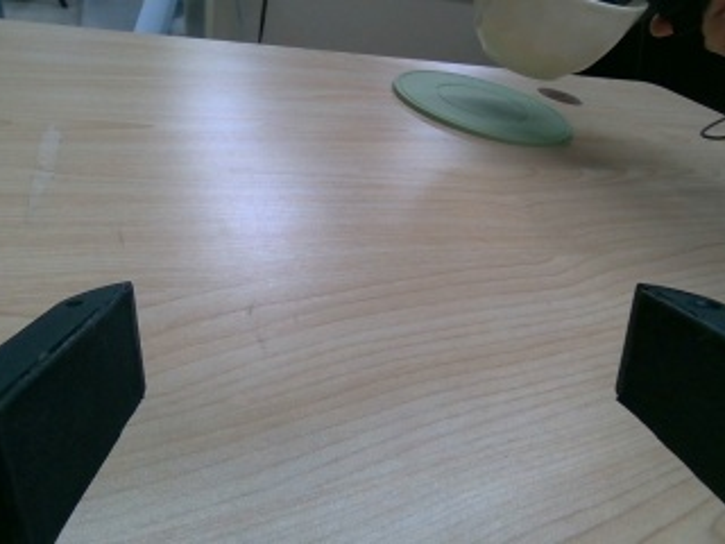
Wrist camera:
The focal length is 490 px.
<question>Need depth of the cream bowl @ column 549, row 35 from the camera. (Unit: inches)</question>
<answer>The camera is 13.4 inches from the cream bowl @ column 549, row 35.</answer>
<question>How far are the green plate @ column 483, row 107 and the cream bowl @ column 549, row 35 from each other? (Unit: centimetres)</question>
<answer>That's roughly 9.4 centimetres.</answer>
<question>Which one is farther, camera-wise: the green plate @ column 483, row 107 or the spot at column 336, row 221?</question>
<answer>It's the green plate @ column 483, row 107.</answer>
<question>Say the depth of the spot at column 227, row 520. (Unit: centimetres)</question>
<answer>Looks like 12.3 centimetres.</answer>
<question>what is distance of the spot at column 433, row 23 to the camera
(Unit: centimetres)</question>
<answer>Roughly 165.8 centimetres from the viewpoint.</answer>
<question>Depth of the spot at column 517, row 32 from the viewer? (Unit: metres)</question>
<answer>Looks like 0.344 metres.</answer>
